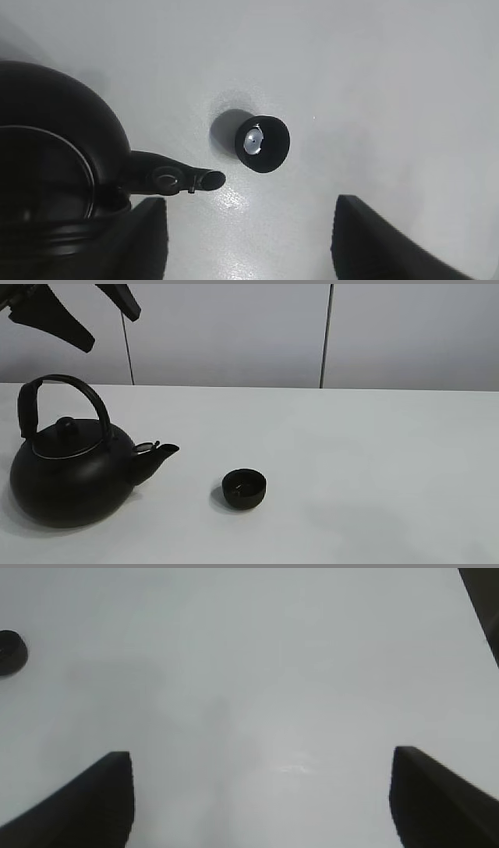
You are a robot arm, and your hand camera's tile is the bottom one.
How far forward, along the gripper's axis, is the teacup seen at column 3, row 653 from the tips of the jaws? 32.9 cm
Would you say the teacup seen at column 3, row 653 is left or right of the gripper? left
